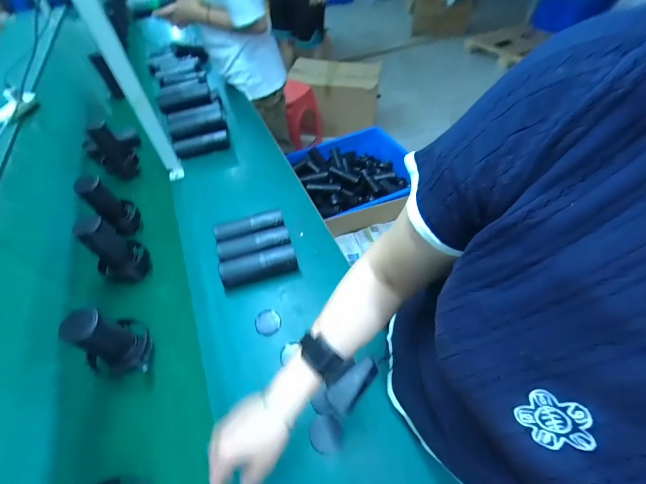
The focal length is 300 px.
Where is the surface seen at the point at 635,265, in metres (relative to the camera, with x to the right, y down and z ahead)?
(0.151, 0.012, 0.144)

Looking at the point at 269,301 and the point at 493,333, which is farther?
the point at 269,301

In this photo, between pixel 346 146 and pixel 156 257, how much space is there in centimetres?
123.4

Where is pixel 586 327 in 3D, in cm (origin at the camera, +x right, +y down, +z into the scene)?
(14.3, 4.6, 16.1)

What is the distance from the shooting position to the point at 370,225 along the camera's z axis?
1353mm

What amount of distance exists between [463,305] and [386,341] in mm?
312

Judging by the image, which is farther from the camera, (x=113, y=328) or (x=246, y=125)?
(x=246, y=125)

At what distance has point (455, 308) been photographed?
0.223m

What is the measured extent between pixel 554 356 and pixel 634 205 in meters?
0.092

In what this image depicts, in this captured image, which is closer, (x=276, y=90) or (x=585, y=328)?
(x=585, y=328)

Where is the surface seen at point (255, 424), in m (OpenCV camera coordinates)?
(-0.080, 0.214, 0.349)

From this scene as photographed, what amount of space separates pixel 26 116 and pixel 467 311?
1.769 m

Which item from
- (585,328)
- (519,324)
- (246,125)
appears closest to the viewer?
(585,328)

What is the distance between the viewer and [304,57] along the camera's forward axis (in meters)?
2.222

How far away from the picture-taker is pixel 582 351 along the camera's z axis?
0.164 m

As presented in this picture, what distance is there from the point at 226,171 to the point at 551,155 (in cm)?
90.7

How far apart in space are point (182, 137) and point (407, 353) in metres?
0.901

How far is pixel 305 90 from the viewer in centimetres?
183.7

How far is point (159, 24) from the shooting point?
5.275 feet

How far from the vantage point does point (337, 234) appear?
132.7 centimetres

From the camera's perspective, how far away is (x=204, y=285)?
67.8cm

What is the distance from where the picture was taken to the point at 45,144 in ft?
4.285

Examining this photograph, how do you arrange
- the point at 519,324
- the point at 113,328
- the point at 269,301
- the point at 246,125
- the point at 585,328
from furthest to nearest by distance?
1. the point at 246,125
2. the point at 269,301
3. the point at 113,328
4. the point at 519,324
5. the point at 585,328
